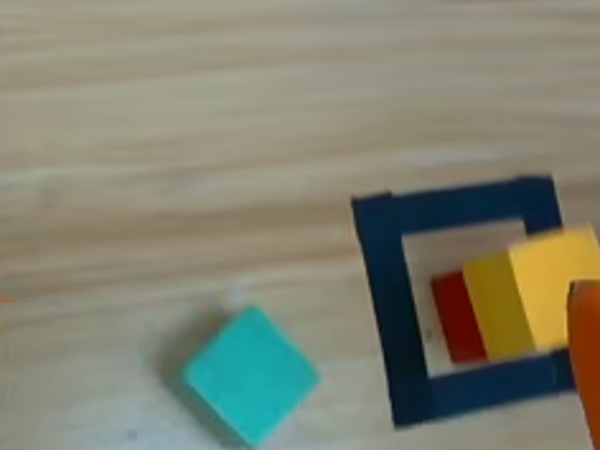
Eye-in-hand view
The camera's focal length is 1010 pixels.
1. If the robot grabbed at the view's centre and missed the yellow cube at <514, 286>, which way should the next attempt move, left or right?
right
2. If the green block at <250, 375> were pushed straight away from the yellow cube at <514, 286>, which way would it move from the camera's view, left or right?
left
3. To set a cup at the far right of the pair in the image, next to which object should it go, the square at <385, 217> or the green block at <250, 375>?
the square
